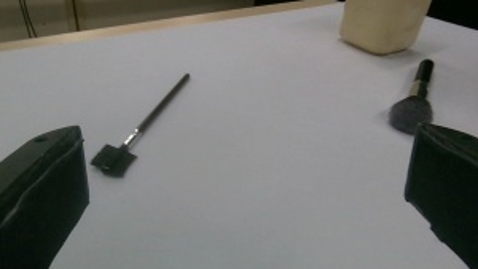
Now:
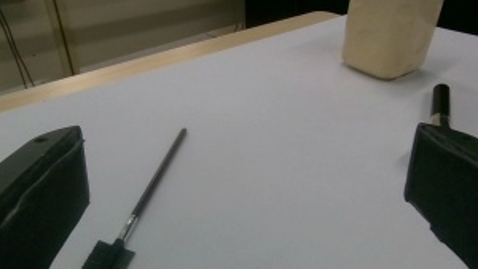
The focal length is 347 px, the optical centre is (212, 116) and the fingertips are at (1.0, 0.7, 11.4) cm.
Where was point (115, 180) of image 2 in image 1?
[123, 105]
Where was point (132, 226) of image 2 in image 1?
[136, 138]
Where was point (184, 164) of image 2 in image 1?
[185, 100]
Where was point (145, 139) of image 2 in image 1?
[151, 79]
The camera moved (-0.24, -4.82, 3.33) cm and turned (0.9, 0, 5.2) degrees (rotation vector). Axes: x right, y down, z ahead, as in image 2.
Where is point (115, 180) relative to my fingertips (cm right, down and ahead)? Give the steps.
In image 1: (123, 105)
Lens distortion: small
Without the rotation = (123, 105) rotated by (-0.9, 0, -5.2) degrees = (123, 119)
Disparity in y = 119 - 180 = -61 px
Pixels from centre = 119 - 116 = 3 px
Depth = (focal length · move down - pixels from centre · move ahead) / disparity = (347 · (-4.82) - 3 · 3.33) / (-61) = (-1672.54 - 9.99) / (-61) = -1682.53 / (-61) = 27.6 cm
Right of the camera = (x - centre x) · depth / focal length = (115 - 212) · 27.6 / 347 = -7.7 cm
Down from the camera = (y - centre y) · depth / focal length = (180 - 116) · 27.6 / 347 = 5.1 cm
From the fingertips = (right, down, depth) - fingertips = (-7.7, 5.1, 27.6) - (1.0, 0.7, 11.4) = (-8.7, 4.4, 16.2) cm
Would closing now pinch that exact spot? no
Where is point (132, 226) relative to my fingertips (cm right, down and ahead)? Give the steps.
In image 1: (136, 138)
Lens distortion: small
Without the rotation = (136, 138) rotated by (-0.9, 0, -5.2) degrees = (138, 150)
Disparity in y = 150 - 226 = -76 px
Pixels from centre = 150 - 116 = 34 px
Depth = (focal length · move down - pixels from centre · move ahead) / disparity = (347 · (-4.82) - 34 · 3.33) / (-76) = (-1672.54 - 113.22) / (-76) = -1785.76 / (-76) = 23.5 cm
Right of the camera = (x - centre x) · depth / focal length = (132 - 212) · 23.5 / 347 = -5.4 cm
Down from the camera = (y - centre y) · depth / focal length = (226 - 116) · 23.5 / 347 = 7.4 cm
From the fingertips = (right, down, depth) - fingertips = (-5.4, 7.4, 23.5) - (1.0, 0.7, 11.4) = (-6.4, 6.7, 12.1) cm
Would closing now pinch that exact spot? no
